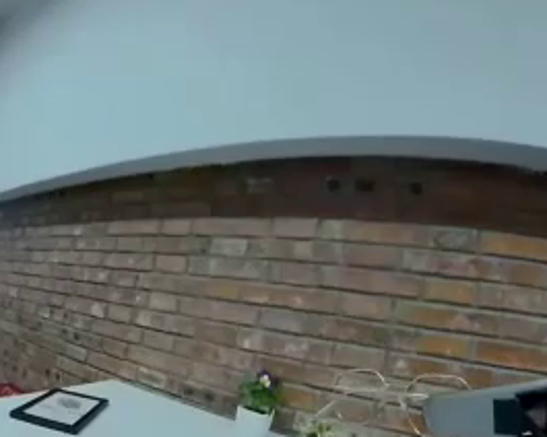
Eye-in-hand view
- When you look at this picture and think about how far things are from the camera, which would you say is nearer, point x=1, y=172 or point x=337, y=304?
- Point x=337, y=304
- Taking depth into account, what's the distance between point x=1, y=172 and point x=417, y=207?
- 65.9 inches
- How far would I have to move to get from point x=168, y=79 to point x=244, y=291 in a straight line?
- 26.8 inches
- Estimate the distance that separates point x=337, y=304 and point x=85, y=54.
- 54.6 inches
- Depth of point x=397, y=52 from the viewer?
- 28.7 inches
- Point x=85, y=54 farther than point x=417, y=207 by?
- 17.0 inches
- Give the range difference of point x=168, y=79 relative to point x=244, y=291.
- 5.5 inches
